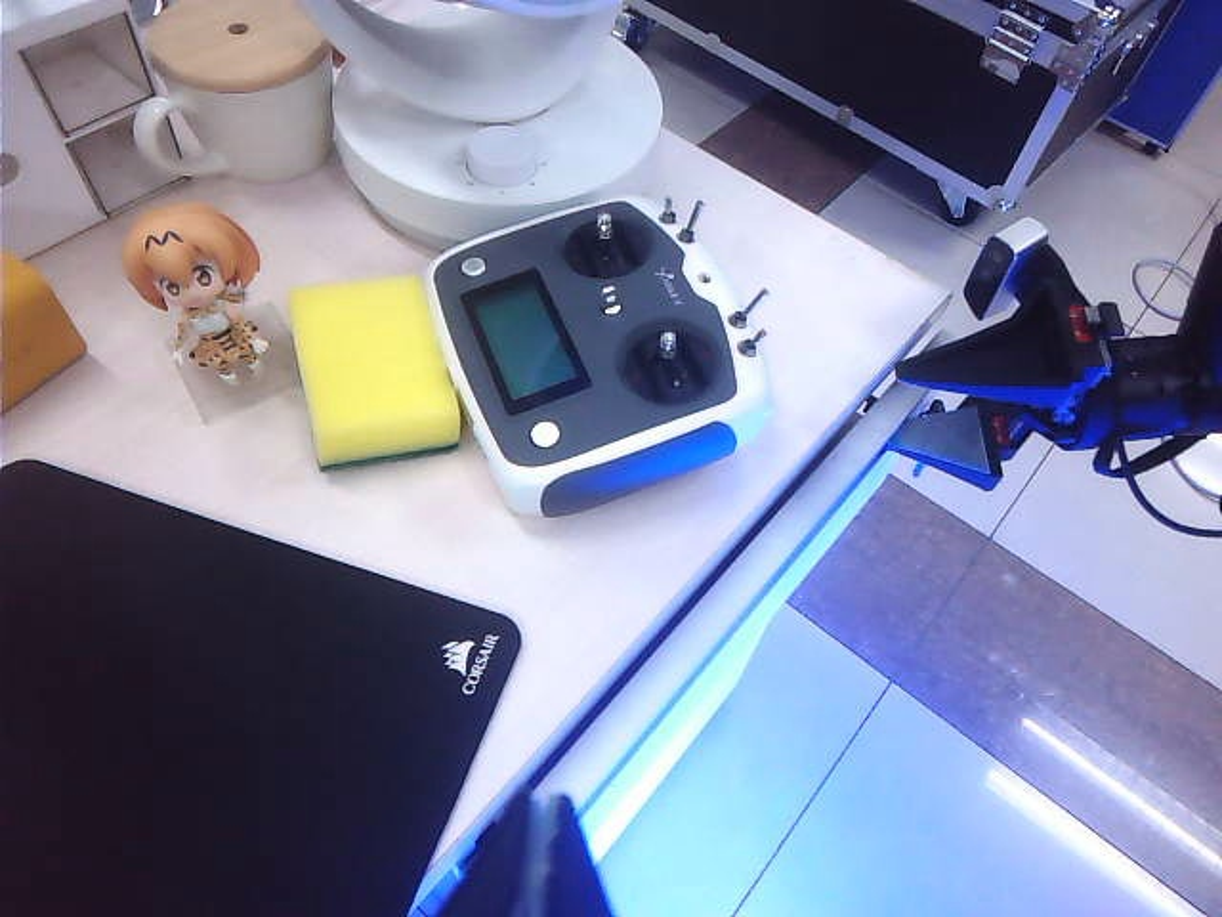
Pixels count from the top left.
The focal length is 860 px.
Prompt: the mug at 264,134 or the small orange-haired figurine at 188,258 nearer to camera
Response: The small orange-haired figurine.

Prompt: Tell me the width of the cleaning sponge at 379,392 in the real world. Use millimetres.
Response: 68 millimetres.

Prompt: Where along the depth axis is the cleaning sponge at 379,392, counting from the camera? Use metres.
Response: 0.43 metres.

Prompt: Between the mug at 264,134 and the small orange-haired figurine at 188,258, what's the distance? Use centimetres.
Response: 16 centimetres.

